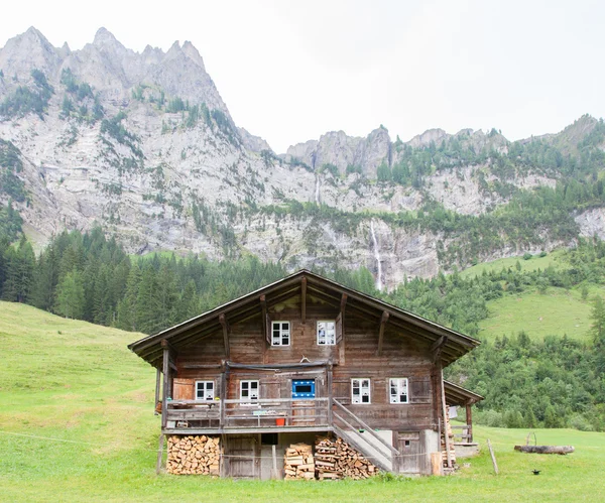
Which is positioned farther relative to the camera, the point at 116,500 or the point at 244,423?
the point at 244,423

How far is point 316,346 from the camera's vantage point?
33.6 meters

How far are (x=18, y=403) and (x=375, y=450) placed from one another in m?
30.2

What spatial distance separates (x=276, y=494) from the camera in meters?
24.9

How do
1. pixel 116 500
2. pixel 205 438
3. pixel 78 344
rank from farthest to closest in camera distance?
pixel 78 344 > pixel 205 438 > pixel 116 500

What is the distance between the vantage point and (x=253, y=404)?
3247cm

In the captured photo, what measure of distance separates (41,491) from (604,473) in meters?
25.8

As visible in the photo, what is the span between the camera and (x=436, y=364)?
33.3m

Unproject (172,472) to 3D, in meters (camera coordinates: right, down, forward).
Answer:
(-6.20, 10.57, 30.20)

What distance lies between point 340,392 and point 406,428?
3.88 meters

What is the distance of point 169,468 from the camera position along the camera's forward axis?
99.4 ft

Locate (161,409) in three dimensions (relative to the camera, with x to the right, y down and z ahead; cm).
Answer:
(-726, 817, 3256)

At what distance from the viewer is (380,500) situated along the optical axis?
23.0 metres

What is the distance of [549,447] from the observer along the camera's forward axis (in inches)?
1515

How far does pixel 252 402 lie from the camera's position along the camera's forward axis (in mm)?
29969

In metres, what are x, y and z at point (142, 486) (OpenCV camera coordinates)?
(-6.82, 10.03, 26.94)

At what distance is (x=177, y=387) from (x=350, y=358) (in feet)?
30.0

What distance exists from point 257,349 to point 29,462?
12818 millimetres

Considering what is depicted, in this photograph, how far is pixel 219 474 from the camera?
99.9 feet

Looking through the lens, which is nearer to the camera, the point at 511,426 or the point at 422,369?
the point at 422,369

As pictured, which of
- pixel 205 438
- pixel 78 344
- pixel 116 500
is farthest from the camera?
pixel 78 344

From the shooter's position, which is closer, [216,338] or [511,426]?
[216,338]

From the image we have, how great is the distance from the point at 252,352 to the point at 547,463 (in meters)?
17.3
